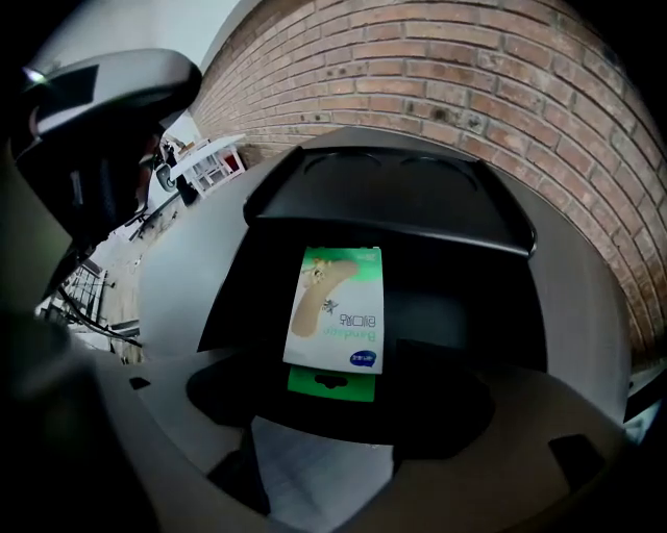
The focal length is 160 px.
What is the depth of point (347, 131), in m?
0.45
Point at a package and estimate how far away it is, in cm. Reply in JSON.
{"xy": [337, 321], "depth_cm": 8.4}
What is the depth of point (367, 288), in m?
0.09
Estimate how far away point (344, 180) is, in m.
0.14
